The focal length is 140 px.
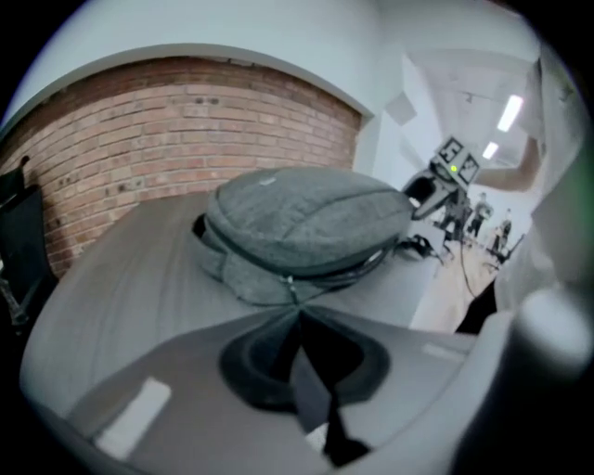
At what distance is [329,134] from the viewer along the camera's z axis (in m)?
0.821

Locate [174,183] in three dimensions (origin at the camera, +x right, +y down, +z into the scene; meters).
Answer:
(-0.570, -0.254, 0.496)

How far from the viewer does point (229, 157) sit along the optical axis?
1.933ft

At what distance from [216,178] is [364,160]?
1058 millimetres

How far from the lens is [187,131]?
1.402 ft

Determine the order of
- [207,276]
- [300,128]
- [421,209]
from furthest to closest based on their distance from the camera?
[300,128] → [421,209] → [207,276]

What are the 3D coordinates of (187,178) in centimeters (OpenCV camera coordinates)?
(-51.4, -27.8, 52.3)

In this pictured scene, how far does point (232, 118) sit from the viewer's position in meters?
0.503

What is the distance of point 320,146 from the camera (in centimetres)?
82.7

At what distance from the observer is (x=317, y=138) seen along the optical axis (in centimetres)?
79.1

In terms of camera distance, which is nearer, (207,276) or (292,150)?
(207,276)

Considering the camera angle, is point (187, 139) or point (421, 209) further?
point (187, 139)

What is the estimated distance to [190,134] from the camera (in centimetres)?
44.0

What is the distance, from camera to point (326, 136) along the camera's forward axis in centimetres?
81.5

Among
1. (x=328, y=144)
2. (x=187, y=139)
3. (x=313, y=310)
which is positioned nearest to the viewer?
(x=313, y=310)

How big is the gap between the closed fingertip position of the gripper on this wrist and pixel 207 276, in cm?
17.5

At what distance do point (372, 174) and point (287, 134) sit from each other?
705 millimetres

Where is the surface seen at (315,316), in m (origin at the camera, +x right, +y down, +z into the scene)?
(0.012, 0.053, 0.087)

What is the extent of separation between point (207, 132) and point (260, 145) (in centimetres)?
26.9

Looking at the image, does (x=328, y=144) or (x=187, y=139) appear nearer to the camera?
(x=187, y=139)

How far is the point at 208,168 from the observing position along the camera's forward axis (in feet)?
1.827

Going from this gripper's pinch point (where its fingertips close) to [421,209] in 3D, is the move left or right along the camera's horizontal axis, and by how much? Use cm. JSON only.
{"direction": "right", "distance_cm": 24.4}

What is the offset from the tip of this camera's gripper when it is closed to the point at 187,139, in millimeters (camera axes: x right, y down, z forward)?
(-501, -492, 333)

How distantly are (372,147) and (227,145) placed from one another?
3.286 ft

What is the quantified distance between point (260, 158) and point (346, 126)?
2.377 ft

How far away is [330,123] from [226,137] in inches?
26.96
